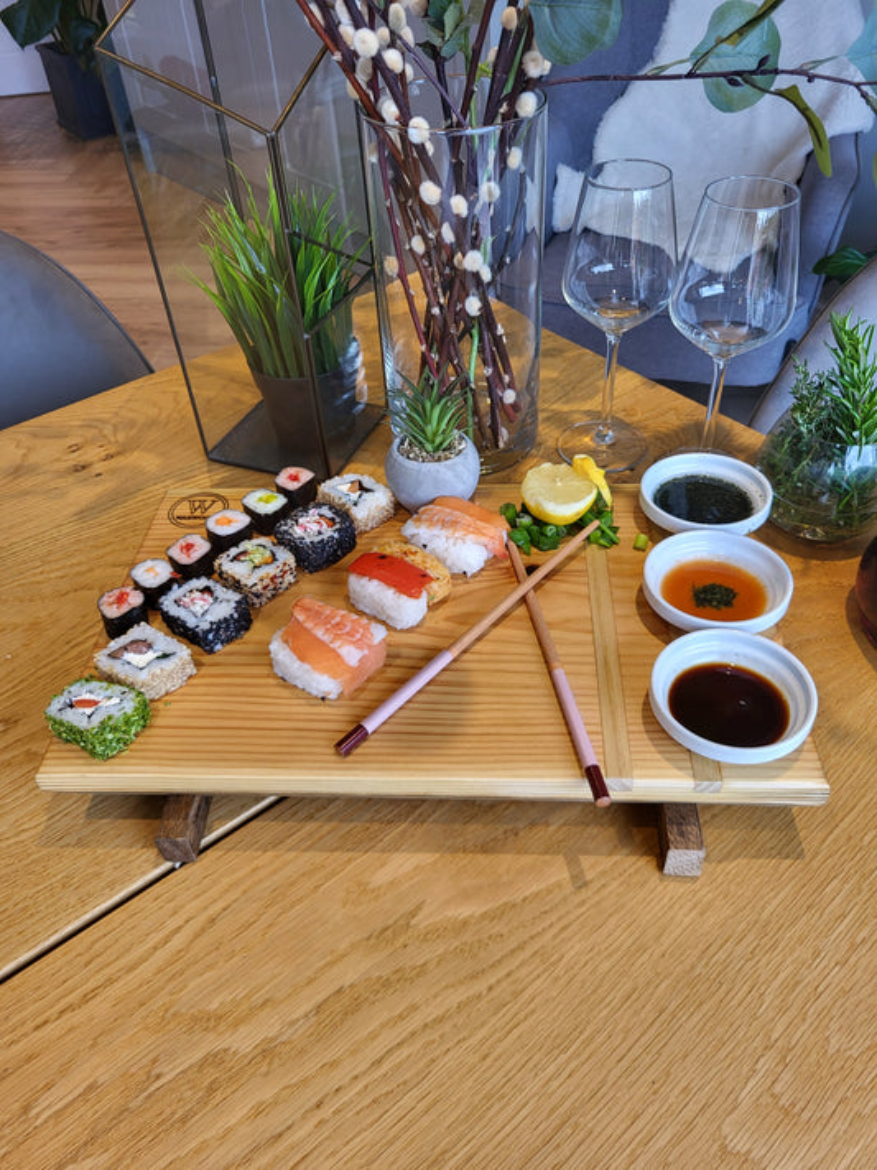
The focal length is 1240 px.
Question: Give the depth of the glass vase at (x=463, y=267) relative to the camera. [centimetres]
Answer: 74.0 cm

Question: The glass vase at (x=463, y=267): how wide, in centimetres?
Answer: 10.0 cm

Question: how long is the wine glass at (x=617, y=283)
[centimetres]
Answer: 19.3 cm

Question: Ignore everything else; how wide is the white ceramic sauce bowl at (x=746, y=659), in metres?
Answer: 0.089 m

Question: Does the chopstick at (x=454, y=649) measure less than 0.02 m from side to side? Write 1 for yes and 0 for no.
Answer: 1

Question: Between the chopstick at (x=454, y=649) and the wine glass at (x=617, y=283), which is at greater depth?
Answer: The wine glass

